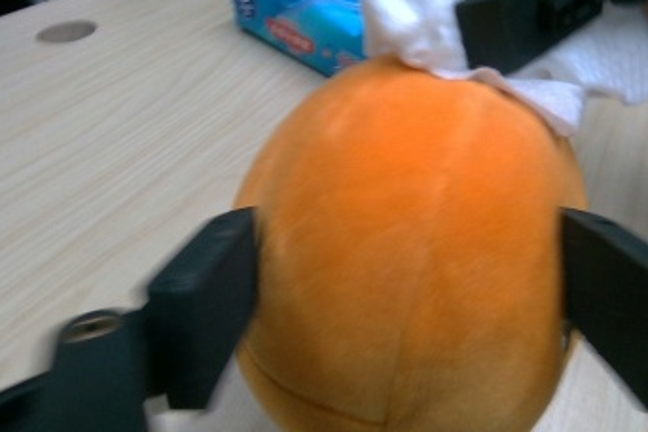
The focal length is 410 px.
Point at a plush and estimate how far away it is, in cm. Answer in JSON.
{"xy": [412, 180], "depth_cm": 7.9}
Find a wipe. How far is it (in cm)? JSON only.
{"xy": [611, 59], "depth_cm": 11.3}
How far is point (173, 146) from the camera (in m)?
0.26
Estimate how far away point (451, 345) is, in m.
0.07
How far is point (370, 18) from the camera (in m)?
0.10
